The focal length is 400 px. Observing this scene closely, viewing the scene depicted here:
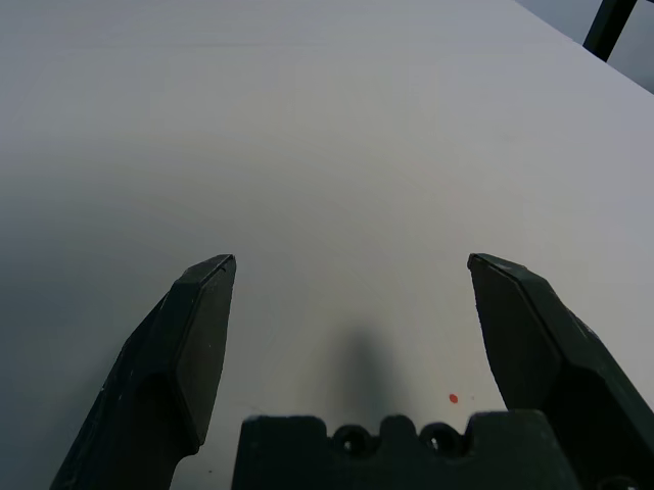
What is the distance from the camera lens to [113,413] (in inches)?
2.75

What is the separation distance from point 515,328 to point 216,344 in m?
0.075

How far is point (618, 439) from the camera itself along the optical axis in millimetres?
67

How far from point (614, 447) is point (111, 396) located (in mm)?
89

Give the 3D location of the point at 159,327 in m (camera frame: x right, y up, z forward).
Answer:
(-0.035, -0.018, 0.087)

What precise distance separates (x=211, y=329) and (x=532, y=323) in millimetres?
76

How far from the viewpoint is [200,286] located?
9.9cm

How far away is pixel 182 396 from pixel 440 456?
5.1cm

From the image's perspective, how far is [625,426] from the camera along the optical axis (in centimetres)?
6.6

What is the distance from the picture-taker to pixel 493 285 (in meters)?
0.108

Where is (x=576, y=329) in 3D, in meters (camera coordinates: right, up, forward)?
(0.053, -0.017, 0.082)

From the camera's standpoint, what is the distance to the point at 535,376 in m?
0.085

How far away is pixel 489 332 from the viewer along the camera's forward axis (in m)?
0.109

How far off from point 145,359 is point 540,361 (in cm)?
8.0

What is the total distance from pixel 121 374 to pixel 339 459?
0.046m

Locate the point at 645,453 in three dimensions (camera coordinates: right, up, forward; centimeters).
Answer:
(5.1, -3.3, 6.3)

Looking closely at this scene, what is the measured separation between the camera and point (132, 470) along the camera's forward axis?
0.227 feet

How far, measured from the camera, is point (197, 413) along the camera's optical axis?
89 millimetres
